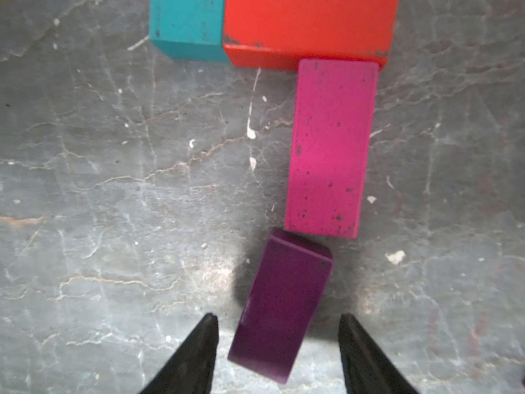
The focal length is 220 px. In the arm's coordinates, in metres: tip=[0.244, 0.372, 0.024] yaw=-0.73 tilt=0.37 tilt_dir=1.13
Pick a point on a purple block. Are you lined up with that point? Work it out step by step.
Purple block: pixel (282, 302)
Going straight down, the gripper lands at: (283, 323)
Gap right in the picture ≈ -0.001 m
Gap up in the picture ≈ 0.009 m
Picture right, in the arm's axes = (cos(yaw), sin(yaw)) = (cos(-0.73), sin(-0.73)) = (0.745, -0.667)
Picture up, in the arm's axes = (-sin(yaw), cos(yaw)) = (0.667, 0.745)
Move = gap right × picture right + gap up × picture up = -0.001 × (0.745, -0.667) + 0.009 × (0.667, 0.745) = (0.005, 0.007) m
Goal = tip + move = (0.244, 0.372) + (0.005, 0.007) = (0.249, 0.379) m
Length of the move = √(0.005² + 0.007²) = 0.009 m
Lined up (within 0.02 m)? 0.009 < 0.02, so yes
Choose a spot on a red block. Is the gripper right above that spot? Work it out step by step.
Red block: pixel (308, 31)
Going straight down, the gripper lands at: (283, 323)
Gap right in the picture ≈ 0.008 m
Gap up in the picture ≈ 0.105 m
Picture right, in the arm's axes = (cos(yaw), sin(yaw)) = (cos(-0.73), sin(-0.73)) = (0.745, -0.667)
Picture up, in the arm's axes = (-sin(yaw), cos(yaw)) = (0.667, 0.745)
Move = gap right × picture right + gap up × picture up = 0.008 × (0.745, -0.667) + 0.105 × (0.667, 0.745) = (0.076, 0.073) m
Goal = tip + move = (0.244, 0.372) + (0.076, 0.073) = (0.320, 0.445) m
Length of the move = √(0.076² + 0.073²) = 0.105 m
Lined up (within 0.02 m)? 0.105 ≥ 0.02, so no
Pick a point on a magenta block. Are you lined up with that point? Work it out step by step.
Magenta block: pixel (328, 145)
Going straight down, the gripper lands at: (283, 323)
Gap right in the picture ≈ 0.017 m
Gap up in the picture ≈ 0.070 m
Picture right, in the arm's axes = (cos(yaw), sin(yaw)) = (cos(-0.73), sin(-0.73)) = (0.745, -0.667)
Picture up, in the arm's axes = (-sin(yaw), cos(yaw)) = (0.667, 0.745)
Move = gap right × picture right + gap up × picture up = 0.017 × (0.745, -0.667) + 0.070 × (0.667, 0.745) = (0.059, 0.041) m
Goal = tip + move = (0.244, 0.372) + (0.059, 0.041) = (0.303, 0.413) m
Length of the move = √(0.059² + 0.041²) = 0.072 m
Lined up (within 0.02 m)? 0.072 ≥ 0.02, so no
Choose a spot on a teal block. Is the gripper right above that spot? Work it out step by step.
Teal block: pixel (185, 27)
Going straight down, the gripper lands at: (283, 323)
Gap right in the picture ≈ -0.037 m
Gap up in the picture ≈ 0.109 m
Picture right, in the arm's axes = (cos(yaw), sin(yaw)) = (cos(-0.73), sin(-0.73)) = (0.745, -0.667)
Picture up, in the arm's axes = (-sin(yaw), cos(yaw)) = (0.667, 0.745)
Move = gap right × picture right + gap up × picture up = -0.037 × (0.745, -0.667) + 0.109 × (0.667, 0.745) = (0.045, 0.106) m
Goal = tip + move = (0.244, 0.372) + (0.045, 0.106) = (0.289, 0.478) m
Length of the move = √(0.045² + 0.106²) = 0.115 m
Lined up (within 0.02 m)? 0.115 ≥ 0.02, so no
